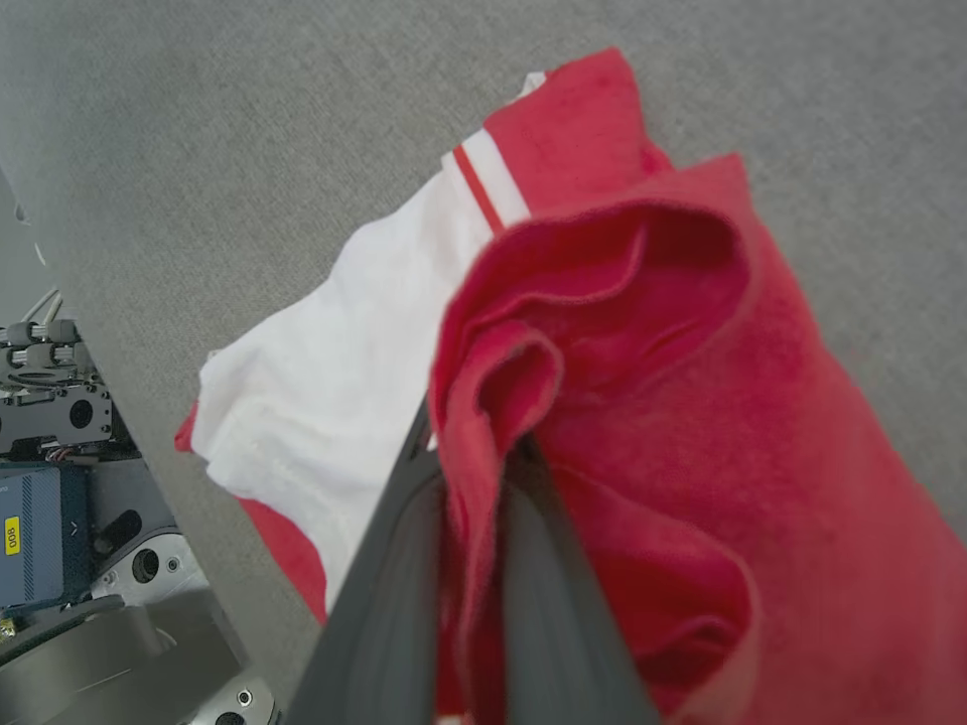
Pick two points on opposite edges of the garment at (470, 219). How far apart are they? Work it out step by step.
Real size ≈ 17.8 cm
Edges: (247, 513), (597, 53)
Apparent size = √((597 - 247)² + (513 - 53)²) = 578 px
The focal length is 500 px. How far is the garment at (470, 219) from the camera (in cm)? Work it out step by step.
Distance from the camera = focal length × real size / apparent size = 500 × 17.8 / 578 = 15.4 cm
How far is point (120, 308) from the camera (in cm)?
19.8
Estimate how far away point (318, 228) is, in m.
0.175
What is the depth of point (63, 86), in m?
0.224
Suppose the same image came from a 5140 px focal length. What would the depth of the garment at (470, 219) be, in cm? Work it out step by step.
Distance from the camera = focal length × real size / apparent size = 5140 × 17.8 / 578 = 158.3 cm
